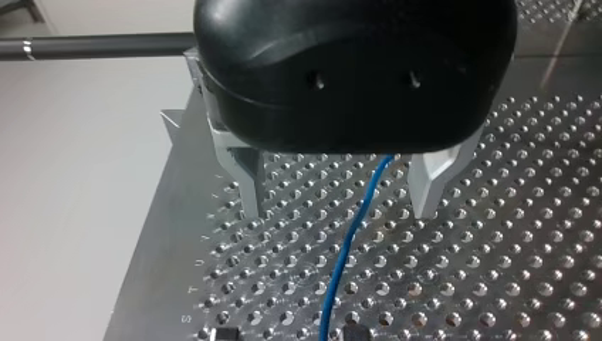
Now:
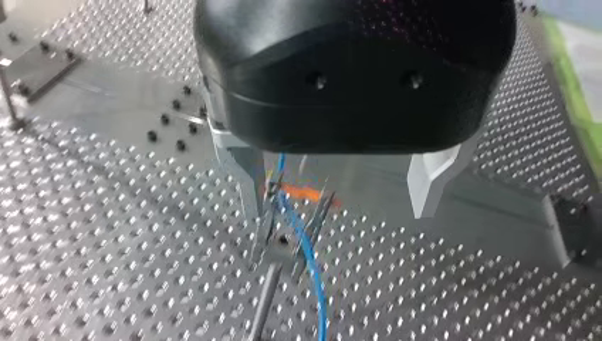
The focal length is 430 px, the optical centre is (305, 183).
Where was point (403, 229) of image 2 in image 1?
out of view
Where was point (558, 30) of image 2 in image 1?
out of view
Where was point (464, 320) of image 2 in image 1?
out of view
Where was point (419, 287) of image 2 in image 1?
out of view
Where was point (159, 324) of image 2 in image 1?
out of view
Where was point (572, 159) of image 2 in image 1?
out of view
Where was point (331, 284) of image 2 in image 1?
out of view
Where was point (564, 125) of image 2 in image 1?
out of view
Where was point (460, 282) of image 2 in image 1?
out of view
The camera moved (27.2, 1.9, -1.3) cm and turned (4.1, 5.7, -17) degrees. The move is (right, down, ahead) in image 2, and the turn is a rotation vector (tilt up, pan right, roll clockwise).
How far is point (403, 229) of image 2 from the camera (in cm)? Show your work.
Same point in image 1: out of view, so can't triangulate
Depth ≈ 42.9 cm
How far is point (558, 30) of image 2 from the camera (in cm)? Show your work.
Same point in image 1: out of view, so can't triangulate
Depth ≈ 92.8 cm
